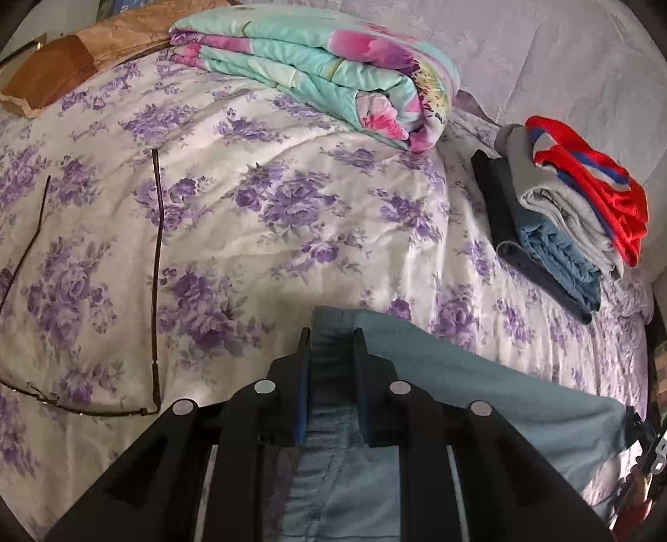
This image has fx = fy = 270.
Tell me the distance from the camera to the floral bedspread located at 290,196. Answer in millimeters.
Around 174 millimetres.
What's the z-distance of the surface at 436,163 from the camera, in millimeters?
Around 279 millimetres.
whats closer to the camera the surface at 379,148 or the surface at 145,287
The surface at 145,287.
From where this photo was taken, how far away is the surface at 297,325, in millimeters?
Around 125 millimetres.
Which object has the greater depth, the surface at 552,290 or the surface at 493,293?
The surface at 552,290.
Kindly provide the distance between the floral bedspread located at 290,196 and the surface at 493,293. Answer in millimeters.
Around 196 millimetres.
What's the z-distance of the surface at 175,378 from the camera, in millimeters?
Around 92 millimetres.
